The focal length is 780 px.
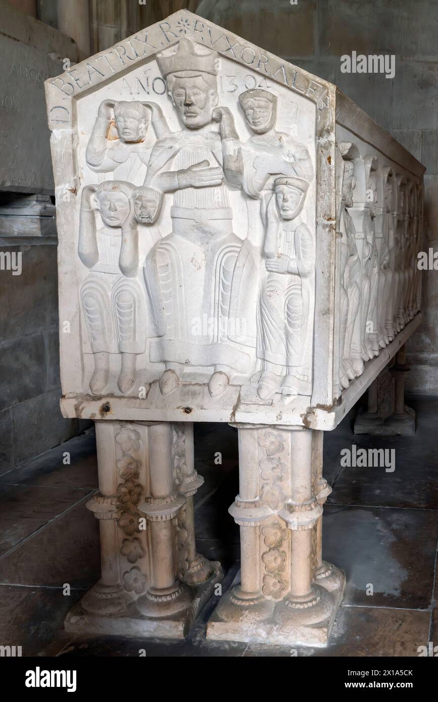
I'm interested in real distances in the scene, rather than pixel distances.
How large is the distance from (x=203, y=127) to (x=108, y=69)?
463 millimetres

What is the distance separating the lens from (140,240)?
3.41 meters

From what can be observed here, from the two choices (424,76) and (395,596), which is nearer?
(395,596)

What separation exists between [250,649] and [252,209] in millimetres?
1865

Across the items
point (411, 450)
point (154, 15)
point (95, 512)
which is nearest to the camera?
point (95, 512)

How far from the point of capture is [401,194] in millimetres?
5500

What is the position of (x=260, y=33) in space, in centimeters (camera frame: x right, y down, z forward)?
(44, -333, 820)

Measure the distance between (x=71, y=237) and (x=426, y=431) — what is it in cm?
440

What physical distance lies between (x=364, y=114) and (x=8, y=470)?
12.3 ft

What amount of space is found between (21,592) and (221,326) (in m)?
1.79

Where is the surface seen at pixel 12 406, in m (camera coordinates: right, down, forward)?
(-1.57, 0.43, 5.94)

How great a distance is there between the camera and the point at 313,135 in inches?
122

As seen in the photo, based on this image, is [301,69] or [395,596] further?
[395,596]

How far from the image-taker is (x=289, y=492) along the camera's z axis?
11.3 feet

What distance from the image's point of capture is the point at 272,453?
3426 mm

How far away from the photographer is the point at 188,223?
3330mm

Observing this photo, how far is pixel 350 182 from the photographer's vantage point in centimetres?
363

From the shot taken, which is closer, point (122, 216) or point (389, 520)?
point (122, 216)

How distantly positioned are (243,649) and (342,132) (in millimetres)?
2262

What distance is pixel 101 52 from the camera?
10.7ft

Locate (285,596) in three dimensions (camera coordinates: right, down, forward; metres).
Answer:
(0.30, 1.10, 3.51)

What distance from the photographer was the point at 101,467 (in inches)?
143

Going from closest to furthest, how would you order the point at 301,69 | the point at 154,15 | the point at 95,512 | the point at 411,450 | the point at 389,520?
the point at 301,69, the point at 95,512, the point at 389,520, the point at 411,450, the point at 154,15
